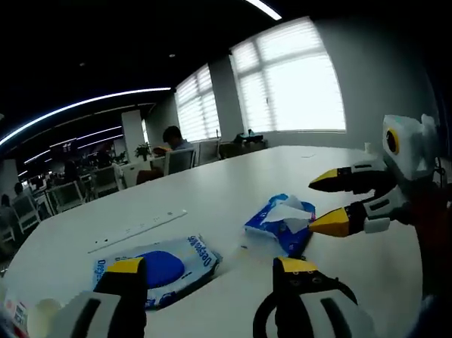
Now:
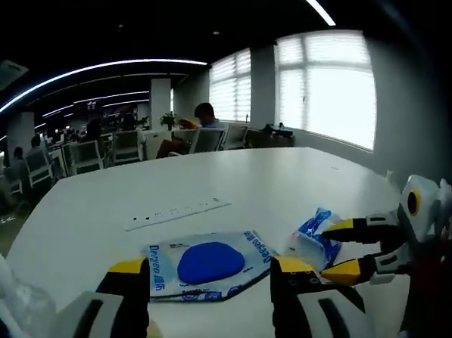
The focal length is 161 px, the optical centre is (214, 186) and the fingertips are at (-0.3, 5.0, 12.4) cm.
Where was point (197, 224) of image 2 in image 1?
[147, 237]
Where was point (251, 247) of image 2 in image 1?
[193, 252]
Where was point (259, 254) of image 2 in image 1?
[199, 258]
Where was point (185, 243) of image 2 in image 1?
[129, 255]
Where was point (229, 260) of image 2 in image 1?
[168, 267]
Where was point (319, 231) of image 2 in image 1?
[269, 219]
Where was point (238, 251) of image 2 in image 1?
[177, 257]
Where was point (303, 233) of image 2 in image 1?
[250, 225]
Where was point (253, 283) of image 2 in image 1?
[196, 289]
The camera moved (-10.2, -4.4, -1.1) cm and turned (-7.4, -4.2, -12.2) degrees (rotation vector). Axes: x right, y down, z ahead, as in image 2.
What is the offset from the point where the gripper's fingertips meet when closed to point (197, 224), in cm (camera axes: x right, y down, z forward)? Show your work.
In image 1: (147, 237)
Lens distortion: too large to triangulate
Estimated depth ≈ 36.6 cm
Right of the camera ≈ -4.0 cm
Down from the camera ≈ 8.8 cm
Offset = (right, down, depth) − fingertips = (-4.0, 8.8, 36.6) − (-0.3, 5.0, 12.4) = (-3.7, 3.8, 24.2) cm
Between the fingers? no
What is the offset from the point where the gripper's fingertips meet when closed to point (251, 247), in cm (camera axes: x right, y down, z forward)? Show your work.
In image 1: (193, 252)
Lens distortion: too large to triangulate
Estimated depth ≈ 26.8 cm
Right of the camera ≈ 6.7 cm
Down from the camera ≈ 11.0 cm
Offset = (right, down, depth) − fingertips = (6.7, 11.0, 26.8) − (-0.3, 5.0, 12.4) = (7.0, 6.0, 14.4) cm
Between the fingers? no
